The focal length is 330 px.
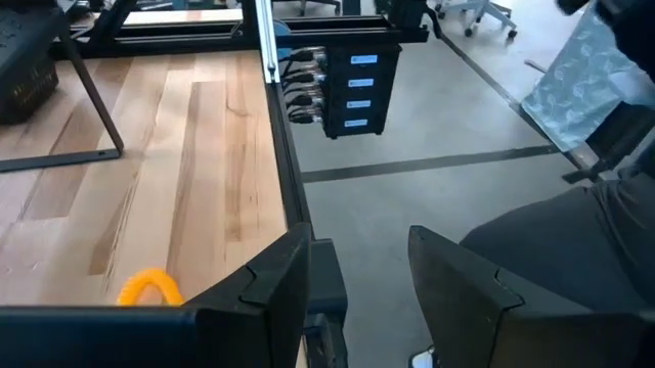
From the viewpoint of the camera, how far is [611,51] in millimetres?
1533

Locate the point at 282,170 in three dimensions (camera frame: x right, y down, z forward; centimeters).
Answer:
(-4.6, -1.6, 32.6)

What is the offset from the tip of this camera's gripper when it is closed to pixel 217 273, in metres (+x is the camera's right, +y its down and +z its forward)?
(-0.093, 0.045, 0.136)

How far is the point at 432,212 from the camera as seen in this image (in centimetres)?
137.8

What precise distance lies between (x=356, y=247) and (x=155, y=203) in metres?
1.01

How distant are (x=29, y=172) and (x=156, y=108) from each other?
13.7 centimetres

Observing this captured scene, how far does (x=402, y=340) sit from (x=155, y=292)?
947mm

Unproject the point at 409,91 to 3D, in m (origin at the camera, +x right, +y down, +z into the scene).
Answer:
(0.497, -0.590, 2.050)

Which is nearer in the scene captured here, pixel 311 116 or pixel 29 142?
pixel 29 142

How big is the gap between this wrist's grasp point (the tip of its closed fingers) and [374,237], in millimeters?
1194

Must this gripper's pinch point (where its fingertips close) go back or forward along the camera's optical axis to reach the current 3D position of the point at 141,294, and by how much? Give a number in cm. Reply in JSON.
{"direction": "forward", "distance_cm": 12.2}

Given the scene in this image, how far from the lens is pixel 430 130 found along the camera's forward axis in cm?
177.6

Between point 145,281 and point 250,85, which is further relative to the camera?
point 250,85

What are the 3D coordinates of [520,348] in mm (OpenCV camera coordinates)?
(31, 26, 53)

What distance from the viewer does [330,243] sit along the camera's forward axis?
0.20m

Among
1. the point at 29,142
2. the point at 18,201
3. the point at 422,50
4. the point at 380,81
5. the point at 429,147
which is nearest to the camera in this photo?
the point at 18,201

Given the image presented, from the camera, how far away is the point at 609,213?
0.53m

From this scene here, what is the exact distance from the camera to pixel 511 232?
2.055ft

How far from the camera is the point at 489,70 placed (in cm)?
231.9

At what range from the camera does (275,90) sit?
16.98 inches

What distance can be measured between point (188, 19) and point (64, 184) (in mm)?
377

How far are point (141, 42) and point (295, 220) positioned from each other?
15.17 inches

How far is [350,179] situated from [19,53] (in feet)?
4.36

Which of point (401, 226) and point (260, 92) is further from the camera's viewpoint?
point (401, 226)

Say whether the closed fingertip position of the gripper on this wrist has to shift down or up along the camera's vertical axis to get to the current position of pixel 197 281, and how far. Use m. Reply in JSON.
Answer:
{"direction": "down", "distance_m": 0.050}

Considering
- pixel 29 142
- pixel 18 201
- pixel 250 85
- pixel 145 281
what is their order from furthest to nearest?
1. pixel 250 85
2. pixel 29 142
3. pixel 18 201
4. pixel 145 281

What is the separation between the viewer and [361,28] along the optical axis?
55.6 cm
